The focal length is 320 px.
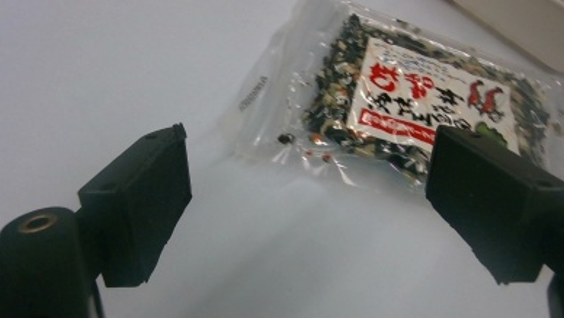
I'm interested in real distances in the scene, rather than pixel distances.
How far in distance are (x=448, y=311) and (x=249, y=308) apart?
105 millimetres

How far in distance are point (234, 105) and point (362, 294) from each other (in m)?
0.14

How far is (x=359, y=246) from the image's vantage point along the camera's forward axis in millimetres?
175

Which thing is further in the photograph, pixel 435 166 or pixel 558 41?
pixel 558 41

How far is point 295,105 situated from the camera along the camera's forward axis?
20.6cm

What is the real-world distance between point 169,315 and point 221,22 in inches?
8.41

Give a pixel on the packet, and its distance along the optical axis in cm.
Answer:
[410,99], 21.9 cm

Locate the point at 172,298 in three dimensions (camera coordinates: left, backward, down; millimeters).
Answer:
(51, -148, 65)

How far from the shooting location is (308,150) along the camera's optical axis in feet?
0.63

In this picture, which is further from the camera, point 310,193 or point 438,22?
point 438,22

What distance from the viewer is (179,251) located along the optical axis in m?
0.16

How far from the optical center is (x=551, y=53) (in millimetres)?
279

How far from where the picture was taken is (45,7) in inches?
9.26

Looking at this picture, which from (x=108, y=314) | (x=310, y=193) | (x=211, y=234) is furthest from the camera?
(x=310, y=193)

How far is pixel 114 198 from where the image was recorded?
6.9 centimetres

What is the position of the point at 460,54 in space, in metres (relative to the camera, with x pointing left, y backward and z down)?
(-0.151, -0.263, -0.089)

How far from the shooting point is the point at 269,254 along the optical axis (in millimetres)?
166

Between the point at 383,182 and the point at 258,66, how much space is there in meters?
0.12
